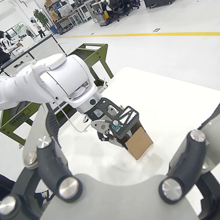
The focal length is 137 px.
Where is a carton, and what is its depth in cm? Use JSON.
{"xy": [140, 144], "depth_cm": 43.0}
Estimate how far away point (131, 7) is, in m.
4.284
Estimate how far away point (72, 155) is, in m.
0.597
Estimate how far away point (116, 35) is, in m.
3.442
